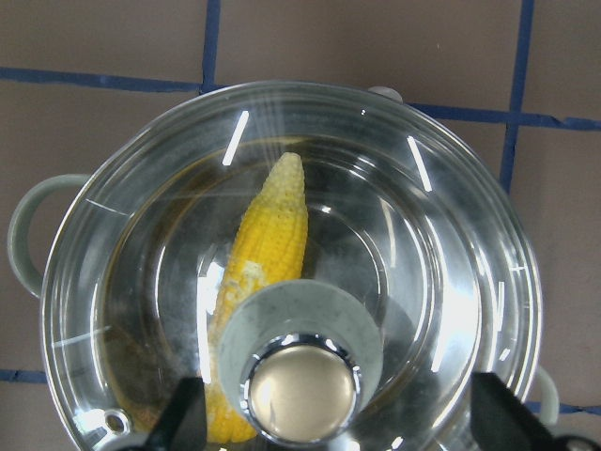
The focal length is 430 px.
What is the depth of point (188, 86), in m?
0.330
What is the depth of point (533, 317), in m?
0.220
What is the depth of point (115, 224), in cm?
21.6
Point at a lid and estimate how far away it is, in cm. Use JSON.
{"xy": [377, 209], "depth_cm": 29.6}
